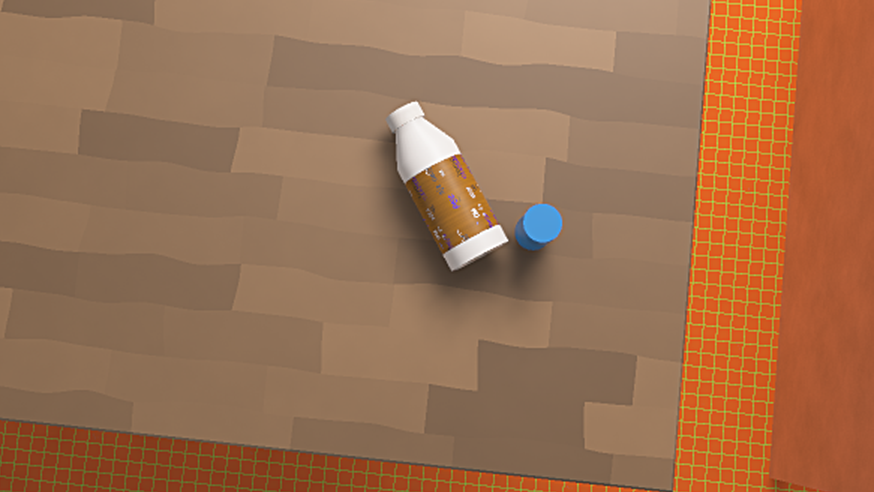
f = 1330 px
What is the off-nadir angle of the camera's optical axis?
6°.
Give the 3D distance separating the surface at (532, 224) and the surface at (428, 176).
0.092 meters.
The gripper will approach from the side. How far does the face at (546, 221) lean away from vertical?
90°.
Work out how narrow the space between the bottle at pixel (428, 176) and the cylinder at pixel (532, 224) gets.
0.010 meters.
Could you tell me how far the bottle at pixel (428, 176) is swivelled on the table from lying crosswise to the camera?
62°.
